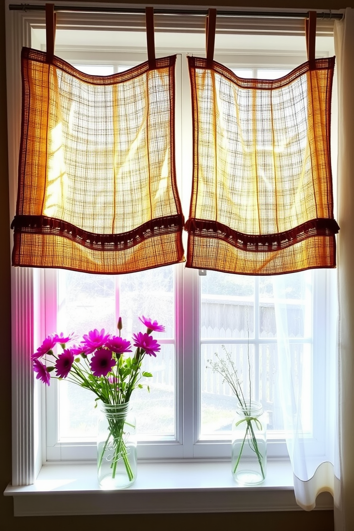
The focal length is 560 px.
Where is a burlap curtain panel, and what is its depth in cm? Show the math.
Location: (97, 165)
Endpoints: (52, 7), (99, 271)
Apparent span = sqrt((99 - 52)^2 + (271 - 7)^2) = 268 px
True span ≈ 55.6 cm
Depth = focal length * true span / apparent span = 560 * 55.6 / 268 = 116.2 cm
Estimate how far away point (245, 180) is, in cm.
119.1
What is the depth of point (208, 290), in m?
1.324
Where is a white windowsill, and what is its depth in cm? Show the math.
Location: (158, 491)
Endpoints: (7, 494), (328, 494)
Apparent span = 328 - 7 = 321 px
True span ≈ 70.2 cm
Depth = focal length * true span / apparent span = 560 * 70.2 / 321 = 122.5 cm
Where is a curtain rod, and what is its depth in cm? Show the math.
Location: (173, 11)
Endpoints: (8, 6), (343, 14)
Apparent span = sqrt((343 - 8)^2 + (14 - 6)^2) = 335 px
True span ≈ 69.8 cm
Depth = focal length * true span / apparent span = 560 * 69.8 / 335 = 116.7 cm
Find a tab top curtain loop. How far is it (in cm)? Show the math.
Location: (150, 36)
Endpoints: (149, 7), (152, 67)
Apparent span = sqrt((152 - 149)^2 + (67 - 7)^2) = 60 px
True span ≈ 12.3 cm
Depth = focal length * true span / apparent span = 560 * 12.3 / 60 = 114.8 cm
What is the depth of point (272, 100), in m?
1.185
